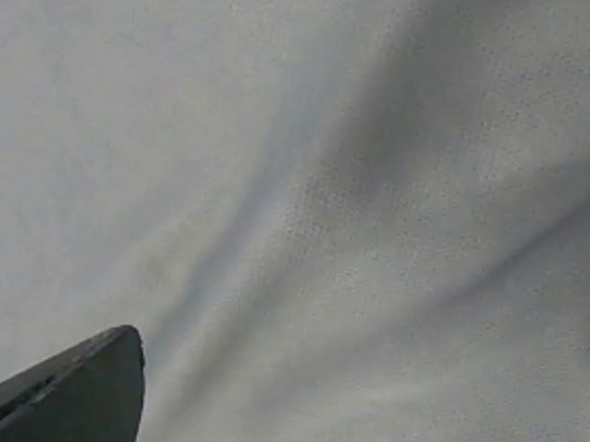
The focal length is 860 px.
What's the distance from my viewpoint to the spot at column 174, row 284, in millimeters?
Close to 231 mm.

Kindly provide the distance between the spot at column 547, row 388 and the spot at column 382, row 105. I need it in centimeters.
Approximately 7.6 cm.

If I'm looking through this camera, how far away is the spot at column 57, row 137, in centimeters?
23.3 cm or so.

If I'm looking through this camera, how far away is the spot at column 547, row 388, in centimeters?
Looks like 19.3 cm.

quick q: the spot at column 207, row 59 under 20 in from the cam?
Yes

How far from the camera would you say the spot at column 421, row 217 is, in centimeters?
About 19.4 cm.

